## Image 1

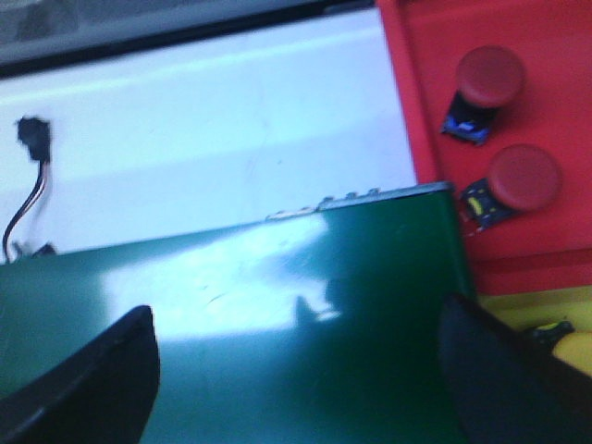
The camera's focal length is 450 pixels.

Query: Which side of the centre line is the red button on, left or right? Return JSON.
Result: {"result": "right"}
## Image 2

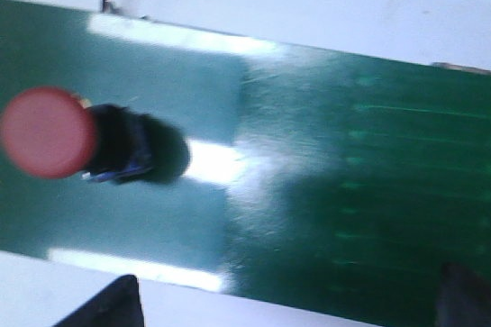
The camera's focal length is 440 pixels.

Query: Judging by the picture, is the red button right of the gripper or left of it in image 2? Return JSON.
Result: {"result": "left"}
